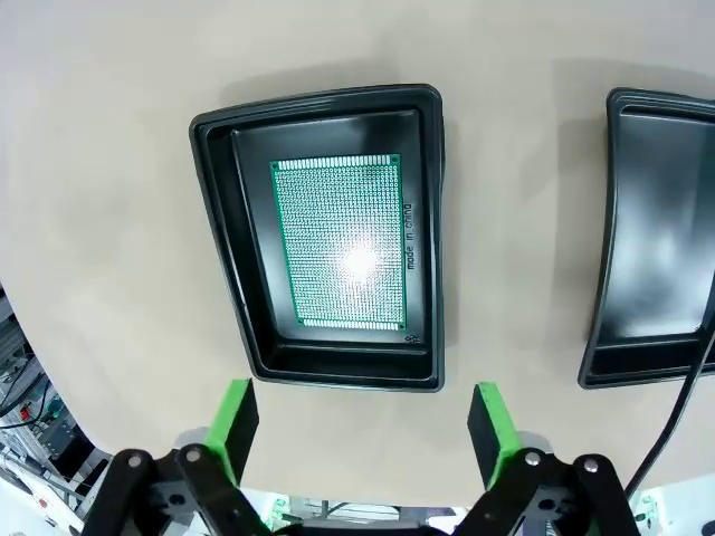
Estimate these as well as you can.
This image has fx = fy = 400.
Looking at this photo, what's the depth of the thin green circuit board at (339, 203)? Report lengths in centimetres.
24.0 centimetres

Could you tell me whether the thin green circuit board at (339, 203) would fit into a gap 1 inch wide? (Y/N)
N

